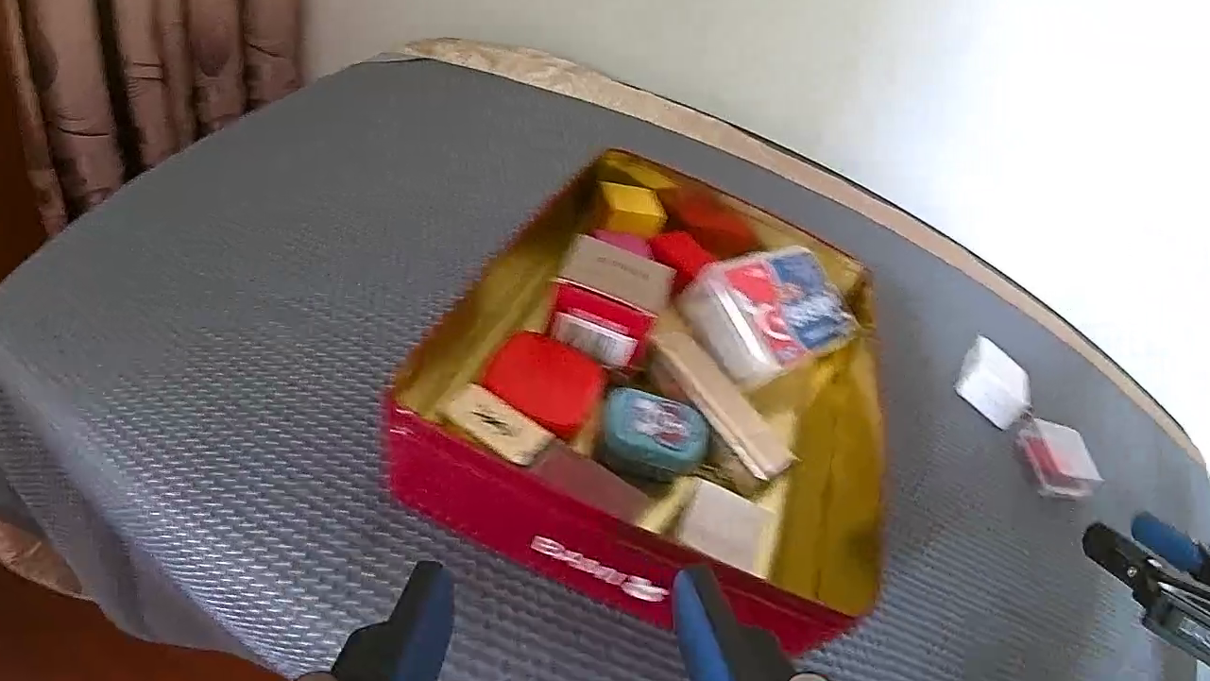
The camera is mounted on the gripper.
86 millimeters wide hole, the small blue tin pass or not yep
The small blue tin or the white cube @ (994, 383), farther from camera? the white cube
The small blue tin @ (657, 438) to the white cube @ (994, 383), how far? 284 millimeters
